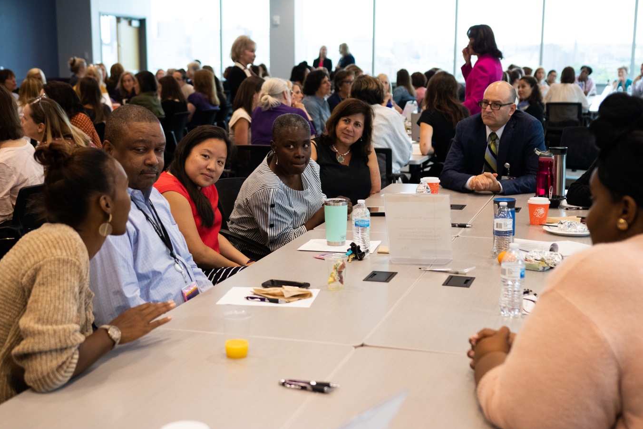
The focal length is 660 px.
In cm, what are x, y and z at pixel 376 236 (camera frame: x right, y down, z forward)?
(23, 9, 270)

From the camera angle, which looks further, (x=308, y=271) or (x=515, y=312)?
(x=308, y=271)

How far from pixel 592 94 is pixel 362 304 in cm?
1172

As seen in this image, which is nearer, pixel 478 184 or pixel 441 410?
pixel 441 410

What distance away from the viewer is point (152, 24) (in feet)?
51.2

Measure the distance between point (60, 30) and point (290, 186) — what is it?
13.0 m

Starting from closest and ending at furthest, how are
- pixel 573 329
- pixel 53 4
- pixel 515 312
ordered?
1. pixel 573 329
2. pixel 515 312
3. pixel 53 4

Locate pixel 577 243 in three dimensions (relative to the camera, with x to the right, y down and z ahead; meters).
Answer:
(0.95, 0.11, 2.43)

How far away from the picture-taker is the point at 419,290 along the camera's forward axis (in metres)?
1.96

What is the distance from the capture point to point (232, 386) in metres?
1.32

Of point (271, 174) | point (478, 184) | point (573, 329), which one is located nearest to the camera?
point (573, 329)

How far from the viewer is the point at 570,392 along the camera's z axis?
961 millimetres

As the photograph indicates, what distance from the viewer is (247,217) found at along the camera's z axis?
3.12 meters

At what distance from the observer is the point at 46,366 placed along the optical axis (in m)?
1.28

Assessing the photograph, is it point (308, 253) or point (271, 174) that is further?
point (271, 174)

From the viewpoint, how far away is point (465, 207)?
3322 mm

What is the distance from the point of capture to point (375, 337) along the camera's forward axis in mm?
1568

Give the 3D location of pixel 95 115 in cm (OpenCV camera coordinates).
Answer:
(-208, -91, 608)

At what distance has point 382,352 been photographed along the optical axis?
1.48 meters

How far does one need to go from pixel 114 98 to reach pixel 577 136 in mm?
7161

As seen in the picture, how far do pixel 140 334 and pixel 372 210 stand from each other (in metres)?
1.87

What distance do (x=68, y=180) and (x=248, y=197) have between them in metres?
1.65

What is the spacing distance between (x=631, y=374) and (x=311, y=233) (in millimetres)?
1906
